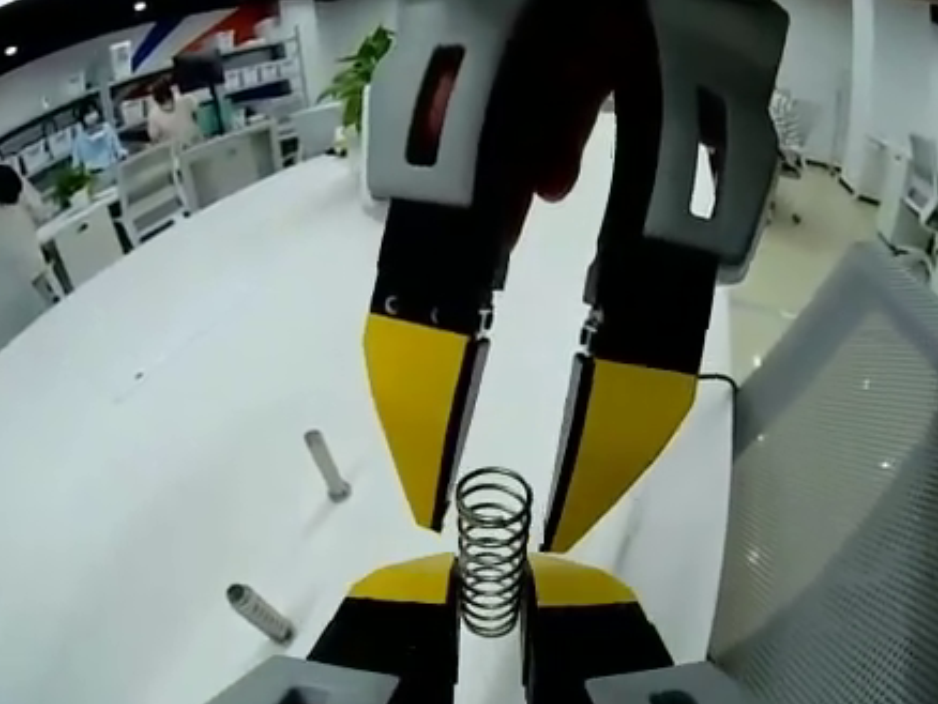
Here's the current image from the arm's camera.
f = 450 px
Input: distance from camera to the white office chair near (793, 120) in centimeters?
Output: The white office chair near (793, 120) lies at roughly 232.2cm from the camera.
